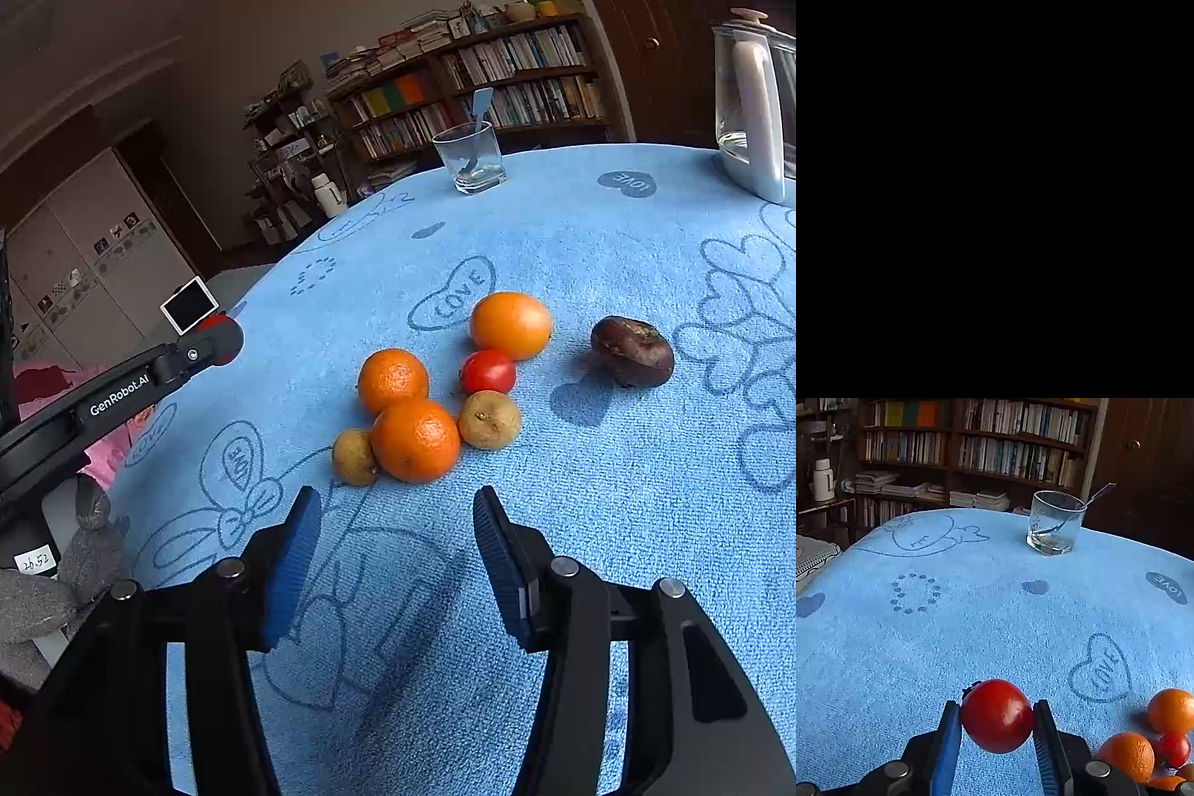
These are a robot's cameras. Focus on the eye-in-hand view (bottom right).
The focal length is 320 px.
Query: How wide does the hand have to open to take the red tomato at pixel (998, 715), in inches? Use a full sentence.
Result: The width of the red tomato at pixel (998, 715) is 1.1 inches.
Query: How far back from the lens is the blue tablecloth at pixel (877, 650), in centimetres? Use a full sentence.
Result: The range from the camera to the blue tablecloth at pixel (877, 650) is 23.7 centimetres.
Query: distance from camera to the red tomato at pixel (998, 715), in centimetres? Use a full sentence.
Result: The red tomato at pixel (998, 715) is at a depth of 11.2 centimetres.
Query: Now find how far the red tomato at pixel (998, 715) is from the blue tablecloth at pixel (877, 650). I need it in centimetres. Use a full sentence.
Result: In the real scene, the blue tablecloth at pixel (877, 650) and the red tomato at pixel (998, 715) are separated by 15.7 centimetres, point to point.
